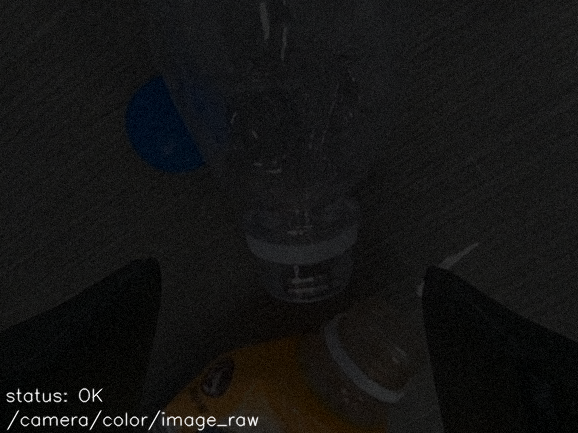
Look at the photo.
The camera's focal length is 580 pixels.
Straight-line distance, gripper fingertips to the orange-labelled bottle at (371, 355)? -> roughly 3.6 cm
